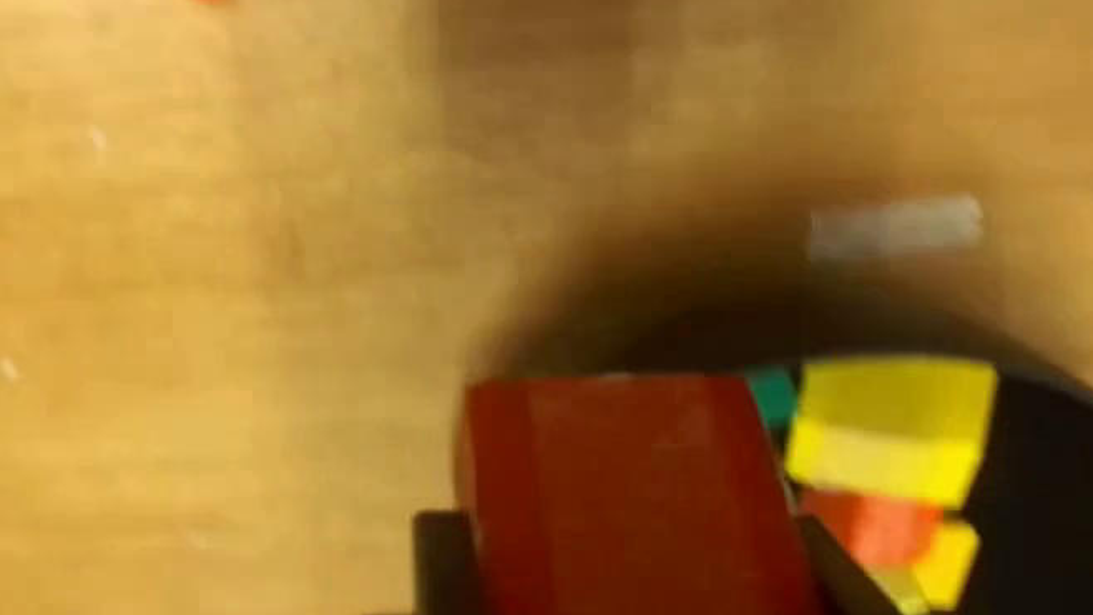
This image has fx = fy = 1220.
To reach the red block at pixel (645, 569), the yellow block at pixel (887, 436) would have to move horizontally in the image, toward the left.
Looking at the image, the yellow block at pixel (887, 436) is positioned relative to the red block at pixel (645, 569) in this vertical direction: up.
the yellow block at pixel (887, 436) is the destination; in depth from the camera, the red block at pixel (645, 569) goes farther
